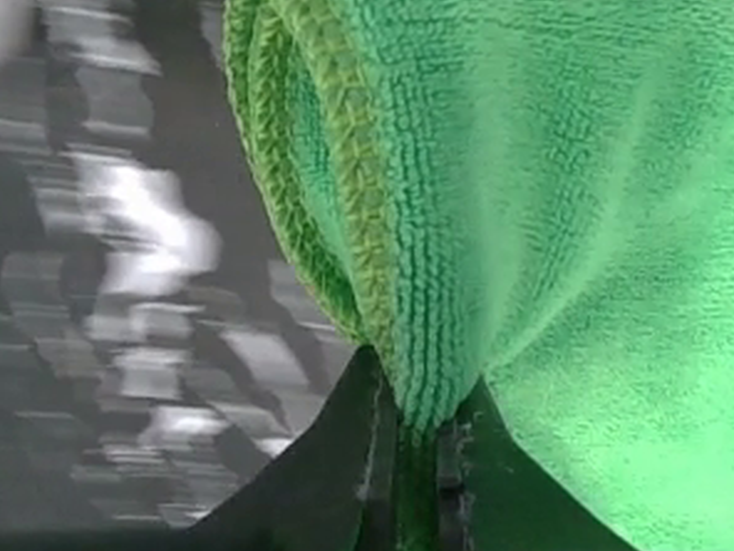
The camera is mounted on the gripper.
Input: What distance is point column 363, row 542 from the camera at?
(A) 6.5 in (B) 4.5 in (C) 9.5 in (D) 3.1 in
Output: D
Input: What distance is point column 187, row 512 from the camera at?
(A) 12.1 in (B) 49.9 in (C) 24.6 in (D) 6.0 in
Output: A
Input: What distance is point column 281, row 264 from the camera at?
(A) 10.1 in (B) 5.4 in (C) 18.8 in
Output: A
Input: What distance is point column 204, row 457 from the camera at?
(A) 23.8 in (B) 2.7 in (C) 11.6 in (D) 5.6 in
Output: C
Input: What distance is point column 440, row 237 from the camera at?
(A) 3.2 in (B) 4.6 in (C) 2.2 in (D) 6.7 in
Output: B
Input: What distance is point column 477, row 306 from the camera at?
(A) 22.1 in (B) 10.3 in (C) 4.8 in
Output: C
